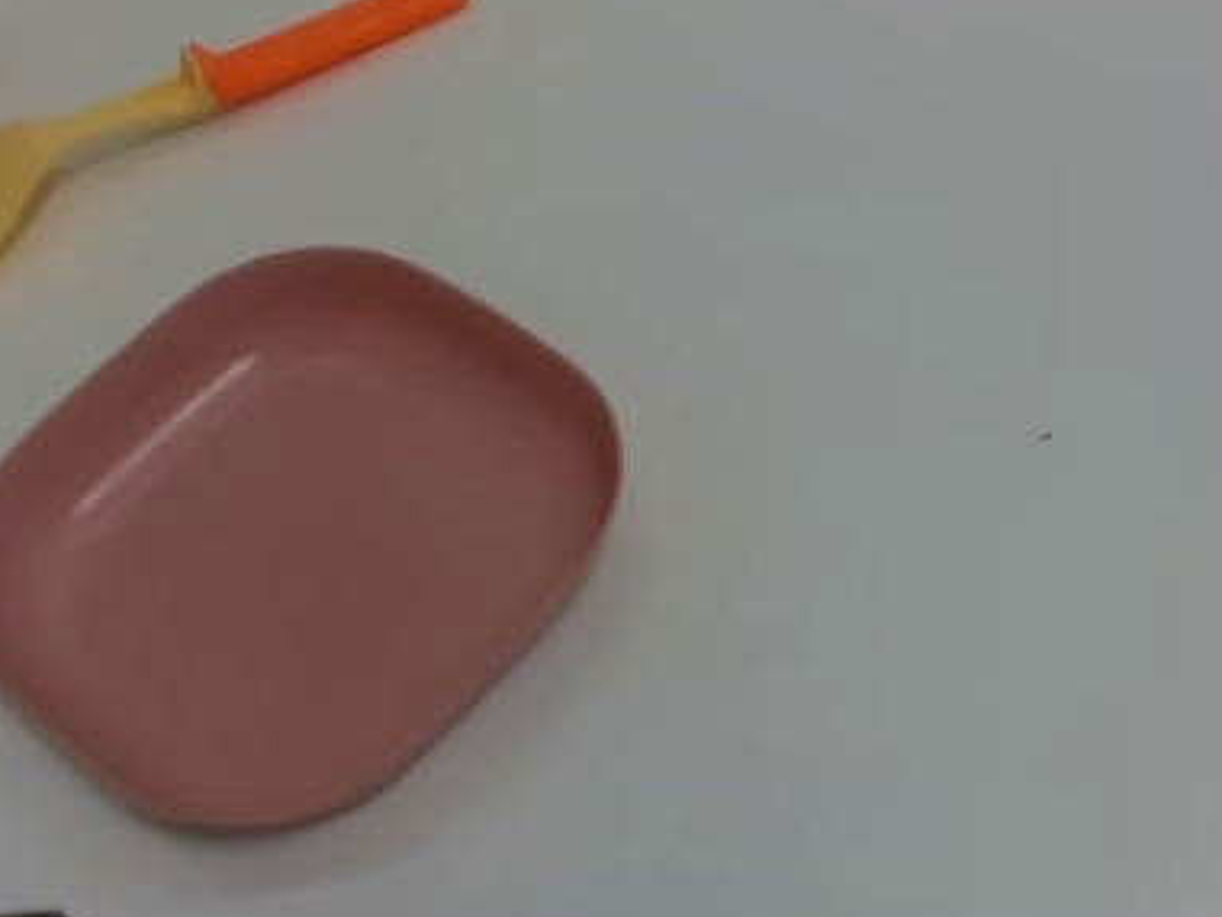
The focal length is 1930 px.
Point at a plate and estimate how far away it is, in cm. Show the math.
Location: (284, 529)
Edges: (68, 752), (504, 315)
Size in pixels = √((504 − 68)² + (752 − 315)²) = 617 px
Real size ≈ 14.7 cm
Depth = focal length × real size ÷ size in pixels = 1930 × 14.7 ÷ 617 = 46.0 cm
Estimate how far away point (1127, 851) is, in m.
0.391
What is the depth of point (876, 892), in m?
0.392
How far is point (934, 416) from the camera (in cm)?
46.8
